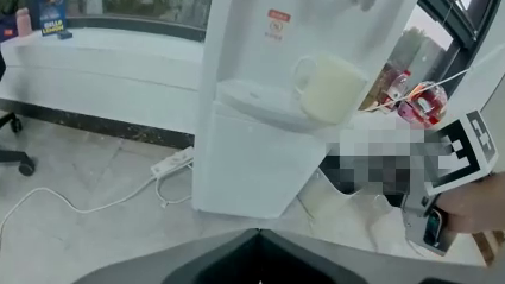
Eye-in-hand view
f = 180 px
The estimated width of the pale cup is 10.9 cm.
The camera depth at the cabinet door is 42.7 cm.
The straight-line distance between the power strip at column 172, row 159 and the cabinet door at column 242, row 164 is 37.4 cm.
